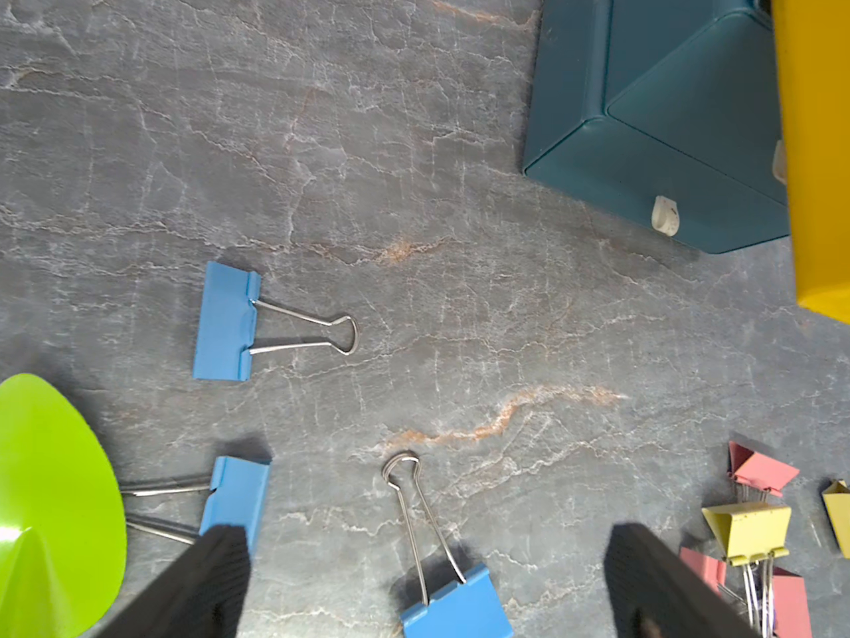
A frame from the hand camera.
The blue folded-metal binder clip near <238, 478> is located 0.140 m from the end effector's fingertips.
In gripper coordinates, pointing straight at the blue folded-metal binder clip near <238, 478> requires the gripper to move down.
